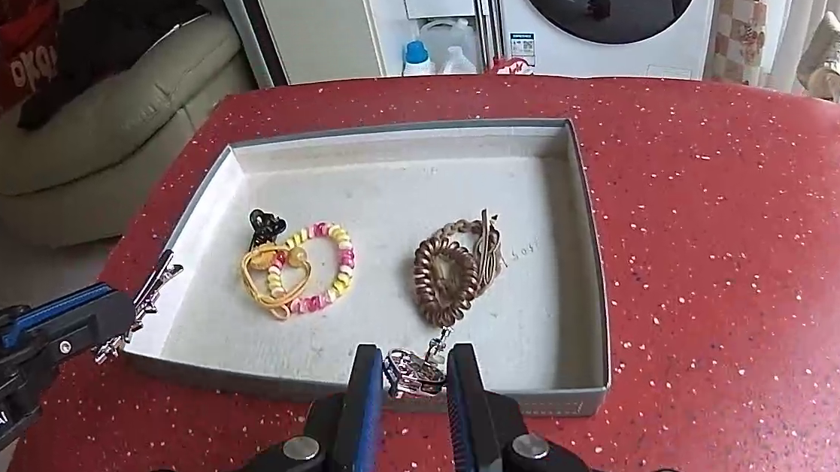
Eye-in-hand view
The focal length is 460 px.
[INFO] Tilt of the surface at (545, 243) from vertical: 89°
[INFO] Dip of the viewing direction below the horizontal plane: 47°
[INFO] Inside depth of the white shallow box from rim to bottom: 29mm
